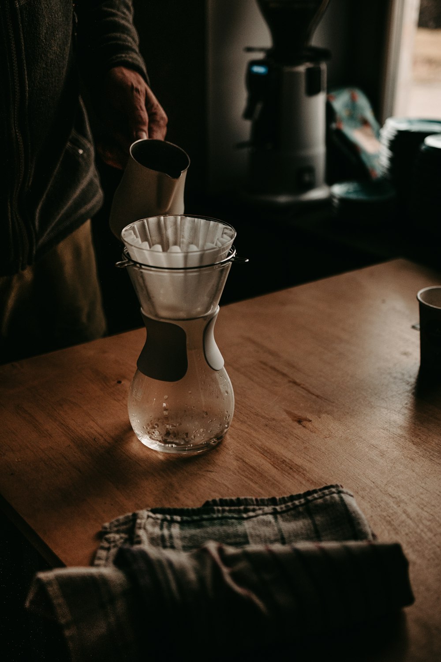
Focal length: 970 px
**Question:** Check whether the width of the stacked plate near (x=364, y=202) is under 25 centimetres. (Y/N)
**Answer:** Y.

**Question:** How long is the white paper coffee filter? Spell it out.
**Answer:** Twelve centimetres.

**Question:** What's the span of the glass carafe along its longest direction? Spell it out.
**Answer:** Nineteen centimetres.

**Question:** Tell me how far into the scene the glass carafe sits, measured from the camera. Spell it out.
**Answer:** Ninety-eight centimetres.

